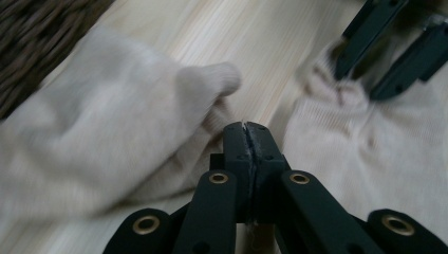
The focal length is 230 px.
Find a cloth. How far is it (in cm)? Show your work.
Position in the image: (115, 129)
Edges: (119, 35), (119, 201)
Apparent size = 201 - 35 = 166 px
Physical size ≈ 7.2 cm
Distance = focal length · physical size / apparent size = 230 · 7.2 / 166 = 10.0 cm
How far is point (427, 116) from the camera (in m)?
0.126
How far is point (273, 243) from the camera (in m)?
0.085
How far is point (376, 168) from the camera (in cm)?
11.4
